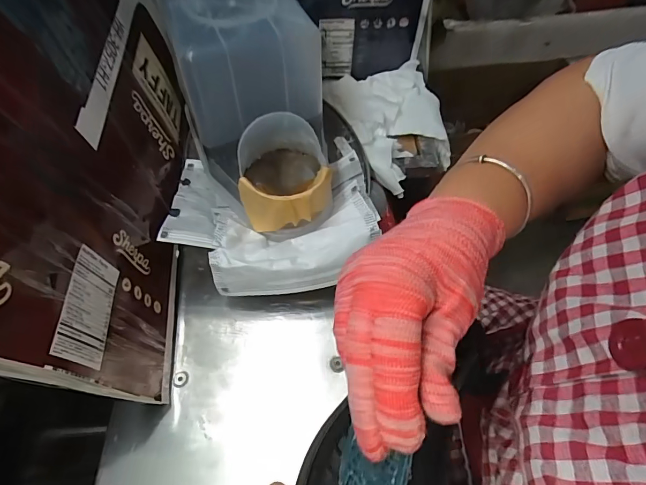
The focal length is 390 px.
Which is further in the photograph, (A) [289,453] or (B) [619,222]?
(A) [289,453]

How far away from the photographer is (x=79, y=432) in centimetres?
38.6

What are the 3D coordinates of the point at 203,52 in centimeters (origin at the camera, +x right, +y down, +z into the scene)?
(-10.2, -16.4, 33.8)

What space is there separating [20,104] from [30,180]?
0.173 feet

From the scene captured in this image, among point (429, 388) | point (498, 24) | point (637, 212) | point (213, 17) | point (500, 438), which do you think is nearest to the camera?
point (429, 388)

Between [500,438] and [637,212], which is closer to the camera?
[637,212]

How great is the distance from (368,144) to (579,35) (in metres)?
1.12

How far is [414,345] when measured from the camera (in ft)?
0.58

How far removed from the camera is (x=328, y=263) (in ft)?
1.23

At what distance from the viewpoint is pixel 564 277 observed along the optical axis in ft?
0.81

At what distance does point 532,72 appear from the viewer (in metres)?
1.22

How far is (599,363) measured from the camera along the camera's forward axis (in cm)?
20.2

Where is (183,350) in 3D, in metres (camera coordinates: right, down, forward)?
(-0.137, 0.106, 0.388)

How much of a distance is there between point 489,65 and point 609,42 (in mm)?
406

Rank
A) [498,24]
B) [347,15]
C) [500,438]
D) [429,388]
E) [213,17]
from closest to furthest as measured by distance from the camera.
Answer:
[429,388] < [500,438] < [213,17] < [347,15] < [498,24]

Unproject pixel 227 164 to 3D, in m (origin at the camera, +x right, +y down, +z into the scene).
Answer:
(-0.103, -0.084, 0.423)

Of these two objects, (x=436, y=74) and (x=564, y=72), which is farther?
(x=436, y=74)

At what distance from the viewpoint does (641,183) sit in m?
0.23

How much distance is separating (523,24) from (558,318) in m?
1.19

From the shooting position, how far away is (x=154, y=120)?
435mm

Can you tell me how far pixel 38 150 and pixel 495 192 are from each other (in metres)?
0.29

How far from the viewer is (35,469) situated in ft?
1.22

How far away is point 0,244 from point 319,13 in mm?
423
